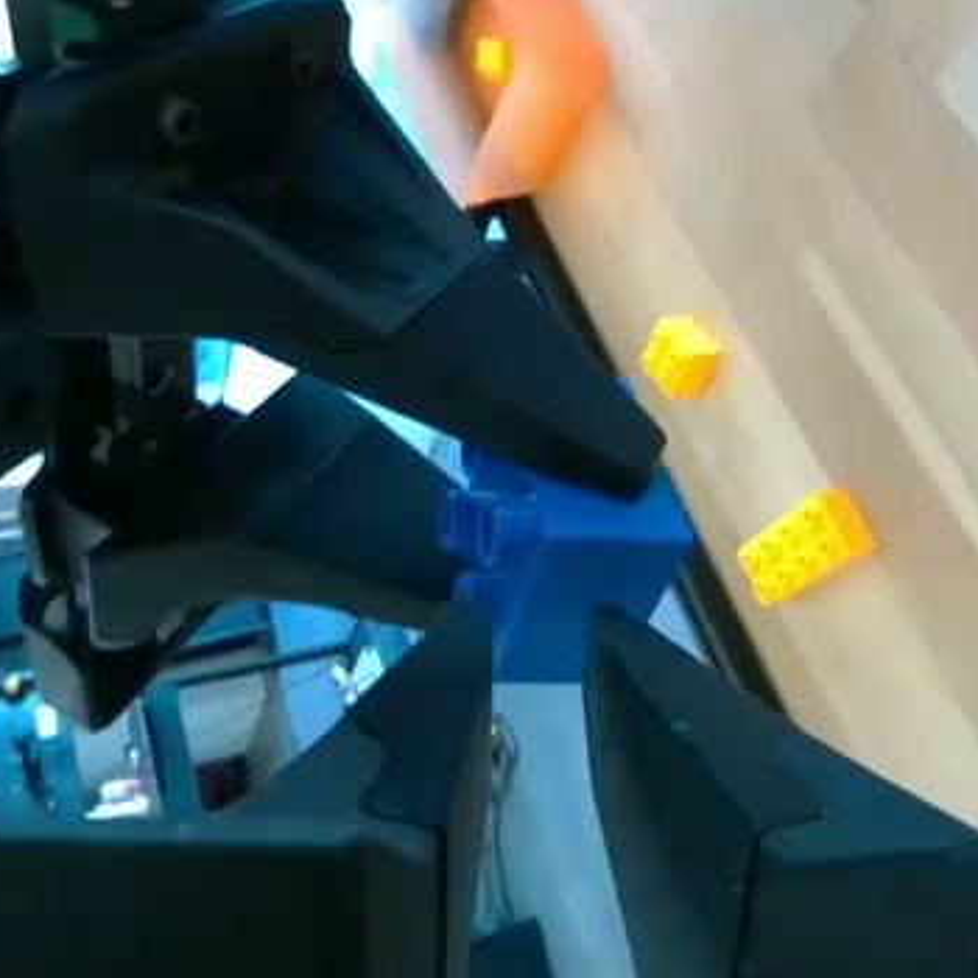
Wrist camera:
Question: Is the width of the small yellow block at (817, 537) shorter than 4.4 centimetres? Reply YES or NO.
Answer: YES

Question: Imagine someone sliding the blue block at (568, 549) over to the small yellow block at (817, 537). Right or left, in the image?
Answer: Right

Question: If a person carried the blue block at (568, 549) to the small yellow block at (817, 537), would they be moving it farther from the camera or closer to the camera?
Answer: Farther

